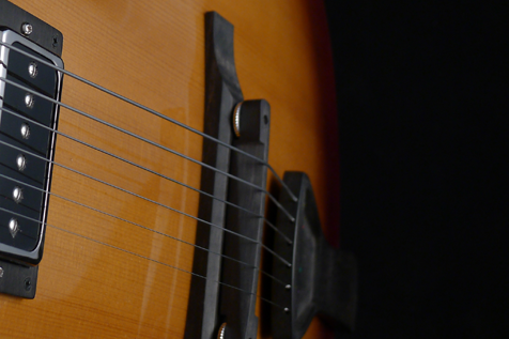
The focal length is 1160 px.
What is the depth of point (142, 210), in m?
0.444
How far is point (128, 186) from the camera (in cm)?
43.8
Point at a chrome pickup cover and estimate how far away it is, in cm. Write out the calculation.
Position in the image: (18, 150)
Endpoints: (8, 255), (29, 43)
Span in the image = √((29 - 8)² + (255 - 43)²) = 213 px
True span ≈ 6.8 cm
Distance from the camera = focal length · true span / span in the image = 1160 · 6.8 / 213 = 37.0 cm
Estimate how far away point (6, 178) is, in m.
0.365
